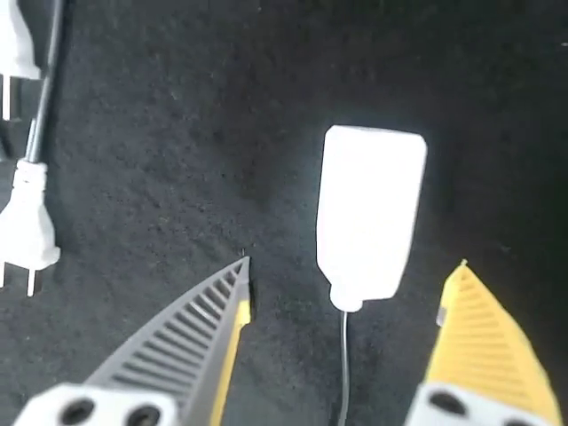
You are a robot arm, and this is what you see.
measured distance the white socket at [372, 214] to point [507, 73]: 0.061m.
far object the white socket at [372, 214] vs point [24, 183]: Point [24, 183].
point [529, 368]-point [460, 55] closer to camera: Point [529, 368].
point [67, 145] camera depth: 0.150m.
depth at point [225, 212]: 0.150m.
